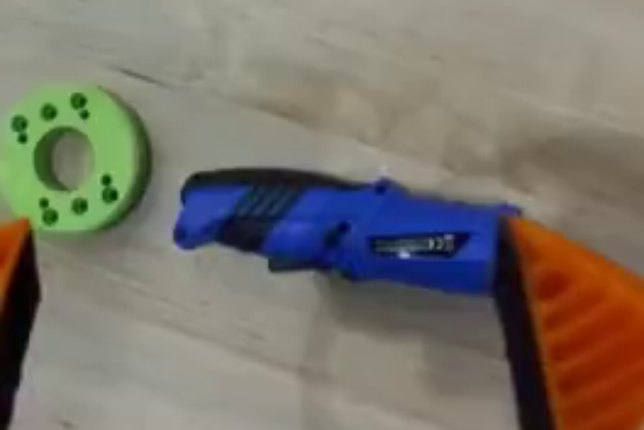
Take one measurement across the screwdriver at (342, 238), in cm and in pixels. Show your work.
True span ≈ 4.9 cm
Endpoints: (338, 273), (350, 181)
Apparent span = √((350 - 338)² + (273 - 181)²) = 93 px
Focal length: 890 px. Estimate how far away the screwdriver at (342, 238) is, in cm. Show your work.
Depth = focal length · true span / apparent span = 890 · 4.9 / 93 = 46.9 cm
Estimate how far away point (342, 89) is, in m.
0.504
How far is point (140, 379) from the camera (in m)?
0.524
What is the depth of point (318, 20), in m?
0.507
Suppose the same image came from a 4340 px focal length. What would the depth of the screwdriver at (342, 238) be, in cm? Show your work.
Depth = focal length · true span / apparent span = 4340 · 4.9 / 93 = 228.7 cm
